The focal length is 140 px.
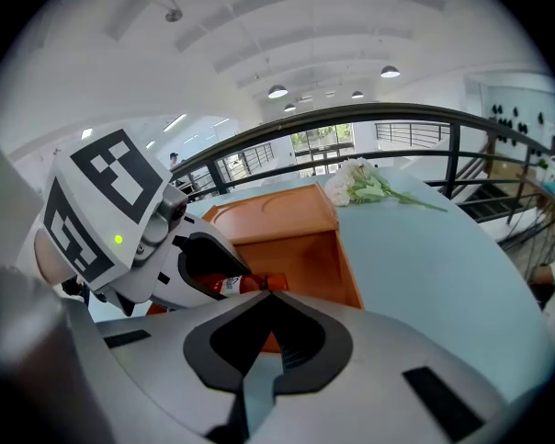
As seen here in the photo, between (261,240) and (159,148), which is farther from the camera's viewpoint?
(159,148)

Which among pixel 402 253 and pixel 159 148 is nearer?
pixel 402 253

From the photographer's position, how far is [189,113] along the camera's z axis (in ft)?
8.007

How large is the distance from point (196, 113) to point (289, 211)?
4074mm

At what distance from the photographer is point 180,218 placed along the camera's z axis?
0.359 ft

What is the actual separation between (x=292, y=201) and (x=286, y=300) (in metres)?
0.175

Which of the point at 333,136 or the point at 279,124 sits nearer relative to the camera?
the point at 279,124

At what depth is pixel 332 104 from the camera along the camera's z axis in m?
3.913

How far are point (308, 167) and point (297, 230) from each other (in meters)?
0.619

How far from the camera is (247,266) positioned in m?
0.177

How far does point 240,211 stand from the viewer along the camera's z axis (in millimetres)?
263

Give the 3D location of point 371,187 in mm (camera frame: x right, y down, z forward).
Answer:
(204, -76, 263)

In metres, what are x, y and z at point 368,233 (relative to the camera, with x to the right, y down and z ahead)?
(0.160, 0.019, 0.221)

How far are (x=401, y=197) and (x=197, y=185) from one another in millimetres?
2739

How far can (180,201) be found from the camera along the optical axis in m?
0.096

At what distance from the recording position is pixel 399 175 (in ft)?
1.215

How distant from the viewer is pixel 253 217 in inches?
9.18

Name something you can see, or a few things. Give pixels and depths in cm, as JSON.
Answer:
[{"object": "bottle", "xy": [244, 284], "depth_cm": 14.5}, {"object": "box", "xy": [291, 255], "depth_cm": 20.6}]
